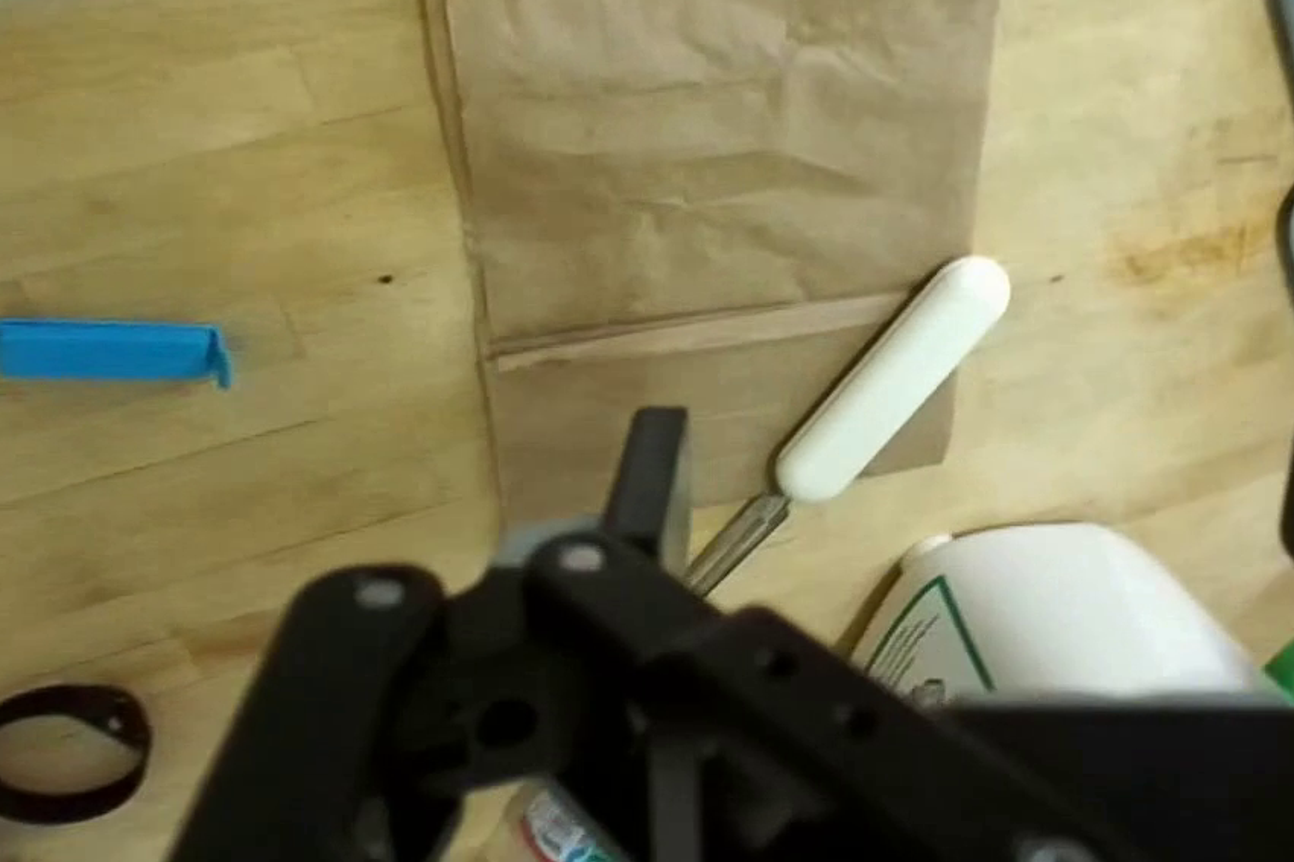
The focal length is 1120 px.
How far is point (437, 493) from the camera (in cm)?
38.2
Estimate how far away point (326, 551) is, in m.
0.382
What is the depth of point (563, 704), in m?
0.115
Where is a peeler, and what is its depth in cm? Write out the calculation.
Location: (891, 383)
Opposite edges: (819, 402), (880, 455)
Span in pixels = √((880 − 819)² + (455 − 402)²) = 81 px
Real span ≈ 3.1 cm
Distance = focal length × real span ÷ span in pixels = 1120 × 3.1 ÷ 81 = 42.9 cm
